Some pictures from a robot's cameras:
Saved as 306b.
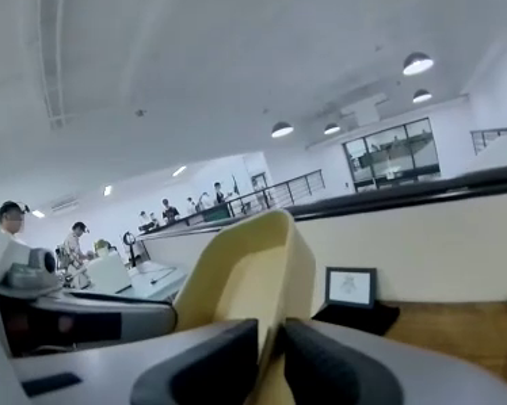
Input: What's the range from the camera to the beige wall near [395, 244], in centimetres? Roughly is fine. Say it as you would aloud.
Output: Forty-two centimetres.
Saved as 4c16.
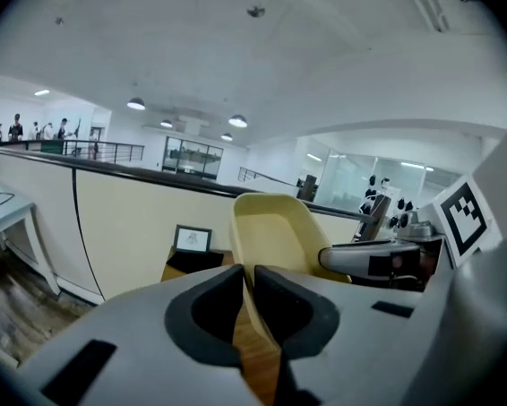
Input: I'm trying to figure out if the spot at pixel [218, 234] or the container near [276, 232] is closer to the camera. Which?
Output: The container near [276, 232].
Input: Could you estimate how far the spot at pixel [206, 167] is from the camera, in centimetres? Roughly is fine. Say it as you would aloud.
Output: Five hundred fifty-seven centimetres.
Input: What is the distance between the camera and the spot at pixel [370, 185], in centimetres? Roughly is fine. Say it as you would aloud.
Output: Two hundred seventy-nine centimetres.
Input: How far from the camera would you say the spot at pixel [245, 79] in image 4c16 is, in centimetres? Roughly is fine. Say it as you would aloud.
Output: Two hundred fifty-eight centimetres.
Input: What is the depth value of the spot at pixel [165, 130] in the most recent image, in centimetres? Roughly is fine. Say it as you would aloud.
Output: Four hundred fifty-nine centimetres.
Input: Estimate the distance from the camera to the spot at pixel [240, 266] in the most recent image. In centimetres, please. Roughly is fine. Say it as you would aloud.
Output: Eleven centimetres.
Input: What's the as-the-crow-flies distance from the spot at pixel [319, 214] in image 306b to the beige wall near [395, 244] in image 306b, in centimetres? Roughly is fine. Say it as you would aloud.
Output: Twenty-two centimetres.
